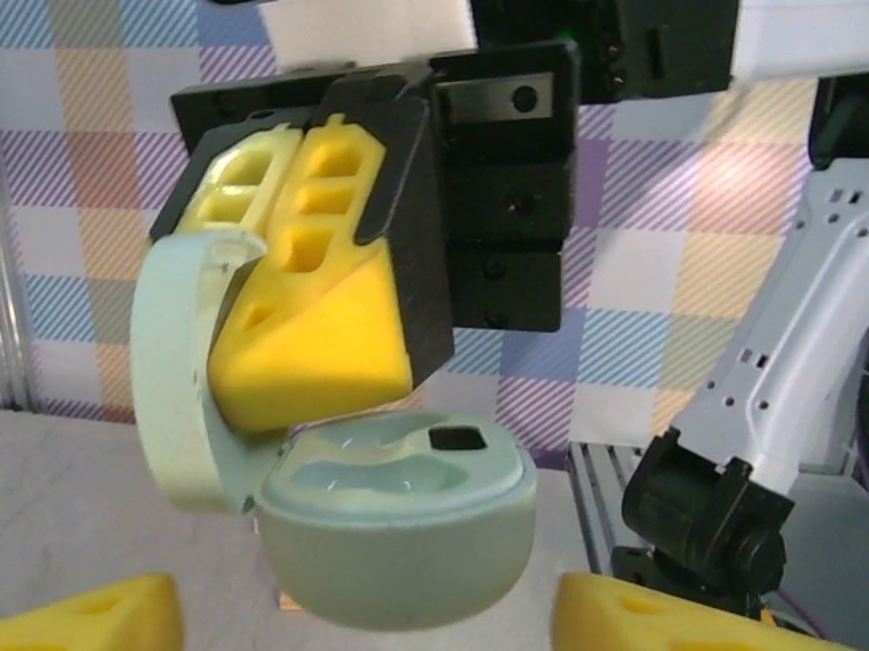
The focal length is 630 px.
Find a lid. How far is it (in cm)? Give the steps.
Position in the image: (206, 468)
Edge pixels: (189, 233), (220, 510)
Size in pixels = √((220 - 189)² + (510 - 233)²) = 279 px
Physical size ≈ 4.5 cm
Distance from the camera = focal length · physical size / size in pixels = 630 · 4.5 / 279 = 10.2 cm
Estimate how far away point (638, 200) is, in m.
0.64
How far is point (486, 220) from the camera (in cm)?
15.3
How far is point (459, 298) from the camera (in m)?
0.17
